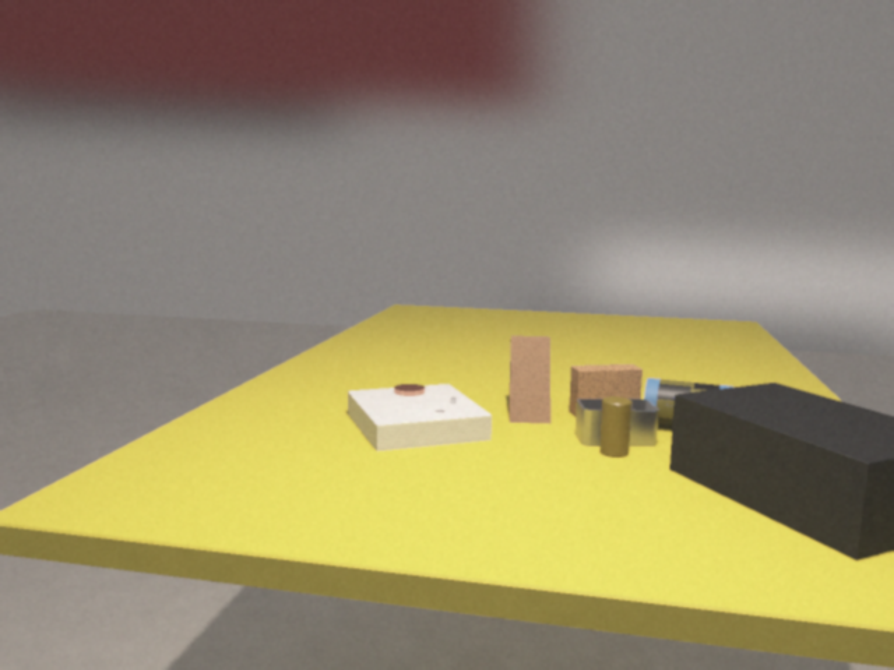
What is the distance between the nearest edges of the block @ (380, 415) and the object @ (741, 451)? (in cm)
20
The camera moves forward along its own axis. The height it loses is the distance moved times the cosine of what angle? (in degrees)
79
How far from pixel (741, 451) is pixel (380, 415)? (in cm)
39
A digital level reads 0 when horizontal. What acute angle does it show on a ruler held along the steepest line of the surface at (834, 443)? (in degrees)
2
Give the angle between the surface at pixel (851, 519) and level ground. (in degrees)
90
